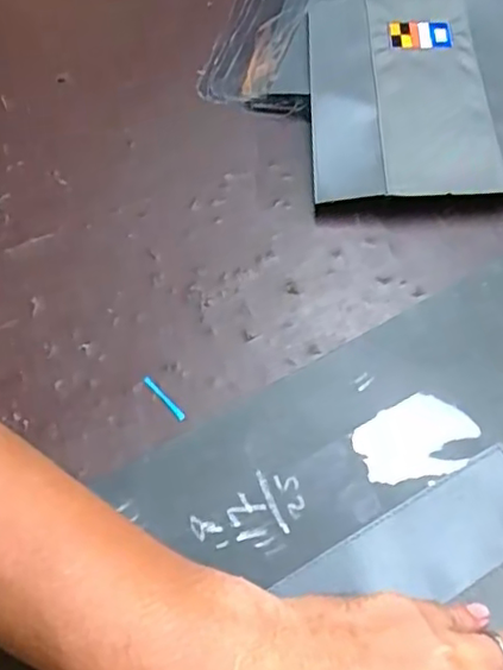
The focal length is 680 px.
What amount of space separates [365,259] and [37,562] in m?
0.279

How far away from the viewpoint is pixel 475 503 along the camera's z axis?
1.151 feet

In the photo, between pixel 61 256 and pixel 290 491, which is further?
pixel 61 256

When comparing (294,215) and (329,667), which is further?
(294,215)

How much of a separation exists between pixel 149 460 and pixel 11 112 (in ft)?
1.165

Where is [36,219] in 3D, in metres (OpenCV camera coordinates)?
(-0.152, -0.082, 0.477)

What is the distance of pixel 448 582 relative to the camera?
0.332 m

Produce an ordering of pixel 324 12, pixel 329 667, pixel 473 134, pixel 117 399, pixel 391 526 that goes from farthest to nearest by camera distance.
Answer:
pixel 324 12 → pixel 473 134 → pixel 117 399 → pixel 391 526 → pixel 329 667

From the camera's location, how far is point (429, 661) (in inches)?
9.53

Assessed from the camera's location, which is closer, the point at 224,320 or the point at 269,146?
the point at 224,320

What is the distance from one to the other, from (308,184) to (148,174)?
12.3 centimetres

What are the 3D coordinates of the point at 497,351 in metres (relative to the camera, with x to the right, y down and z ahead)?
(0.145, 0.009, 0.397)

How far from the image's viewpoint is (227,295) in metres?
0.433

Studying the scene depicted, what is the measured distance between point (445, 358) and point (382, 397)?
0.046 meters

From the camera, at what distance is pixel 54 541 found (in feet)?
0.794

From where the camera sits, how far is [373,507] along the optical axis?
355 mm

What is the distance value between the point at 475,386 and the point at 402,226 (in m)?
0.120

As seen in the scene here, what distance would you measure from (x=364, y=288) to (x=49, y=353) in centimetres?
20.1

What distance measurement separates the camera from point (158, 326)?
42.9cm

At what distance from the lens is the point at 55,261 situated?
463 millimetres

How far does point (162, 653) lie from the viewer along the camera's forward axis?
0.732 feet

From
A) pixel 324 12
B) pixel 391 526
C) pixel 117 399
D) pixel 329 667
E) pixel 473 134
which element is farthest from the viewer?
pixel 324 12

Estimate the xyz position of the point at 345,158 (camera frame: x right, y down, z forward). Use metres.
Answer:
(0.065, -0.122, 0.458)
